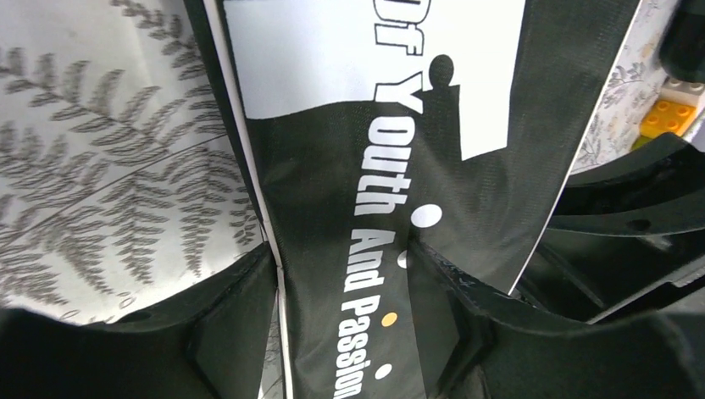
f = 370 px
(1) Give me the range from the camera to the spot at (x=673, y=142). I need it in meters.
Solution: About 0.187 m
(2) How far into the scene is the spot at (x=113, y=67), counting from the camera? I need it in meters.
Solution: About 0.099 m
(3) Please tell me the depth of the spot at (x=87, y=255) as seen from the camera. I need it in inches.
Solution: About 4.6 in
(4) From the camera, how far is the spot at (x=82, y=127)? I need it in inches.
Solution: About 4.0 in
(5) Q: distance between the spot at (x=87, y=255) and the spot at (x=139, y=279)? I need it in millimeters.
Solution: About 20 mm
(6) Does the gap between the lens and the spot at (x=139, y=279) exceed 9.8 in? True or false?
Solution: False
